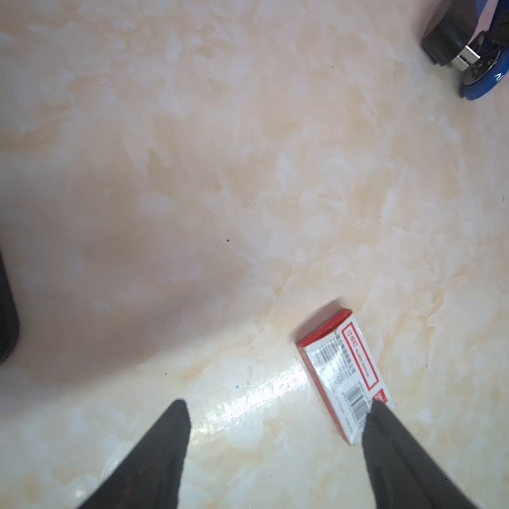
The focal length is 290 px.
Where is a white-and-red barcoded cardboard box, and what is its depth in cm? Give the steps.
Position in the image: (335, 352)
Edges: (319, 391), (376, 363)
Size in pixels = sqrt((376 - 319)^2 + (391 - 363)^2) = 64 px
True size: about 4.1 cm
Depth = focal length * true size / size in pixels = 290 * 4.1 / 64 = 18.6 cm
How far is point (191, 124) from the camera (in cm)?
15.6
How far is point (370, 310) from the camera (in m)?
0.197
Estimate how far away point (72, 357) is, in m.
0.133
